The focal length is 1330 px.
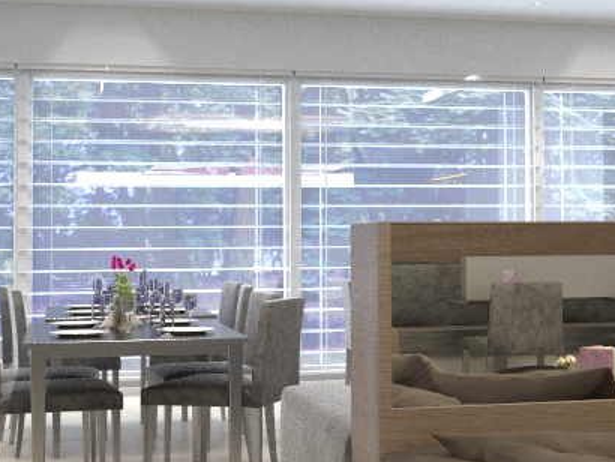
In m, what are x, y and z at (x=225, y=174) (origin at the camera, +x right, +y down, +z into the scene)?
(-0.54, -0.38, 8.91)

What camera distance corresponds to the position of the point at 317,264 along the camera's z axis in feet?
29.6

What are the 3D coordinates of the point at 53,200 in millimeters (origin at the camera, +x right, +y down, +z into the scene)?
(-1632, -202, 8713)

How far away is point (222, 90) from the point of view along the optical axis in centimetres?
892

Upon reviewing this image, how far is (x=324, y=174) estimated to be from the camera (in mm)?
9038

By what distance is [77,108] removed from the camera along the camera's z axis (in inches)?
344

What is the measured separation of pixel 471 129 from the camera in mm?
9229

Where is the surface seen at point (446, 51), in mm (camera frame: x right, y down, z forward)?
(952, -1232, 9031)

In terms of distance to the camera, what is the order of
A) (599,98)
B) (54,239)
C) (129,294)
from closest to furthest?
(129,294)
(54,239)
(599,98)

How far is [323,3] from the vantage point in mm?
8492

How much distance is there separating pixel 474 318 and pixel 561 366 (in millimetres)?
185

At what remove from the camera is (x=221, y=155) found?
29.2 feet

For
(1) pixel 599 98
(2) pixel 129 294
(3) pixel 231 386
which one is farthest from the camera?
(1) pixel 599 98

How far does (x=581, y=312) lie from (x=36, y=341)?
277cm

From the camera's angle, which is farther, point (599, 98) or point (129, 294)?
point (599, 98)

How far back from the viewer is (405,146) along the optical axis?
30.0 feet

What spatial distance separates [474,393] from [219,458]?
12.8 feet

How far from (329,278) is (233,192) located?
870 mm

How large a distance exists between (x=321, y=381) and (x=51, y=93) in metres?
2.56

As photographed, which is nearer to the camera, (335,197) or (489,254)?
(489,254)

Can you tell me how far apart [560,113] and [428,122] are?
3.23 ft

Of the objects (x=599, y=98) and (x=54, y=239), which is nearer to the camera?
(x=54, y=239)

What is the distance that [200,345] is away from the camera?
4.79m
